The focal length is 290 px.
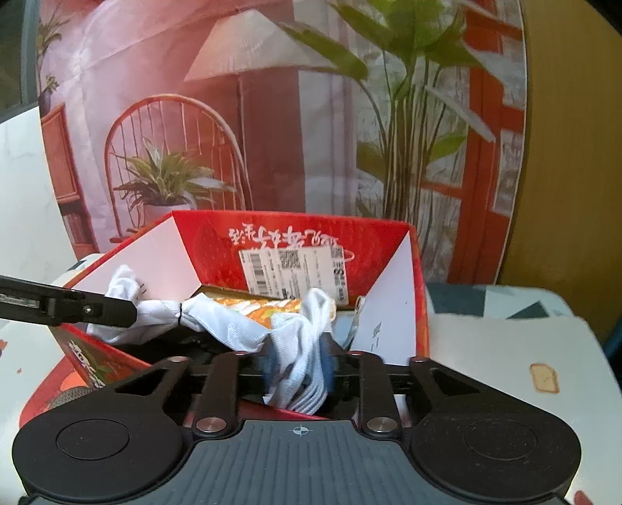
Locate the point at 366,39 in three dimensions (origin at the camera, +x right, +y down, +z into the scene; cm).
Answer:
(11.0, -36.9, 34.6)

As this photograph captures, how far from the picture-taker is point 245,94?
1.460 feet

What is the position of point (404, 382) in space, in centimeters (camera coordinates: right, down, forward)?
(3.3, 3.5, 8.1)

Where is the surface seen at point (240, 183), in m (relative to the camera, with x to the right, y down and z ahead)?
(-0.111, -0.171, 0.545)

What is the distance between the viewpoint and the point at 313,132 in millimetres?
458

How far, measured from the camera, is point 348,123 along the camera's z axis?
0.43 meters

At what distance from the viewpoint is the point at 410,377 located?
0.08m

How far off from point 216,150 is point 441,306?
0.48 metres

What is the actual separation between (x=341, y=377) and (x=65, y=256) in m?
1.21

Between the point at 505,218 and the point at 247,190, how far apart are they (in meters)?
0.50

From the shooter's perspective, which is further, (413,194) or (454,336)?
(413,194)

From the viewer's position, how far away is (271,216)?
32.5cm

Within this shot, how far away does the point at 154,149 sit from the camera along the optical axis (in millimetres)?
547

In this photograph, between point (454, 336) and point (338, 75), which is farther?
point (338, 75)

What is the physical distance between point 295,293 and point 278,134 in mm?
293

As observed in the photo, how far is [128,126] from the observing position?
1.728 ft

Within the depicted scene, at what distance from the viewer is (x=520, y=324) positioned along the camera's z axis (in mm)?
311

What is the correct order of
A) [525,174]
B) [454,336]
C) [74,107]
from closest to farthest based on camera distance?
[454,336] < [525,174] < [74,107]

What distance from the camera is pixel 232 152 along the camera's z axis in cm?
51.4

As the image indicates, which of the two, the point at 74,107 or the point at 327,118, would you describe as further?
the point at 74,107

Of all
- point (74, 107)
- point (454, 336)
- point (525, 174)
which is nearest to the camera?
point (454, 336)

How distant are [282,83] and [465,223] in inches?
15.96

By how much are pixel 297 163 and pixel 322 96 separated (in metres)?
0.13
